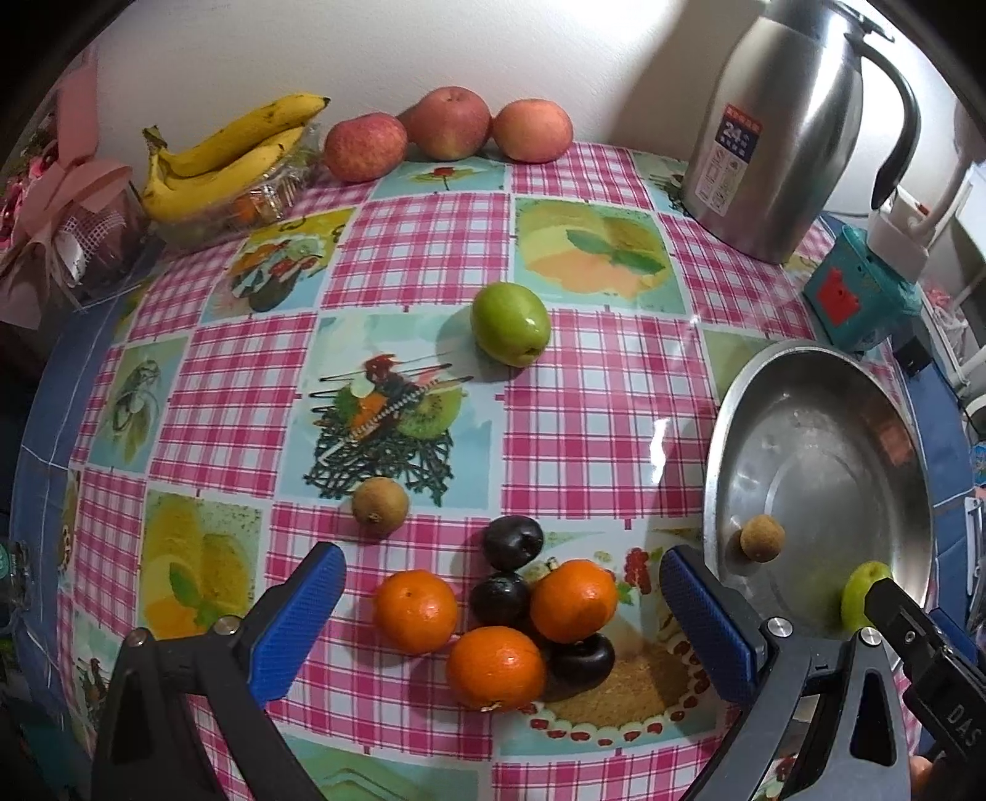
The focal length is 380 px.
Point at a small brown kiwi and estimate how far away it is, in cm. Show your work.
Location: (381, 501)
Edges: (360, 484), (400, 524)
Size in pixels = √((400 − 360)² + (524 − 484)²) = 57 px
True size ≈ 2.5 cm
Distance = focal length × true size / size in pixels = 380 × 2.5 / 57 = 16.7 cm
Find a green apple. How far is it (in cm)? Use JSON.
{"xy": [511, 323], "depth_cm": 17.6}
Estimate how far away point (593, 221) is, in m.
0.248
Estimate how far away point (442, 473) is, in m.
0.183
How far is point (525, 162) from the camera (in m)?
0.289
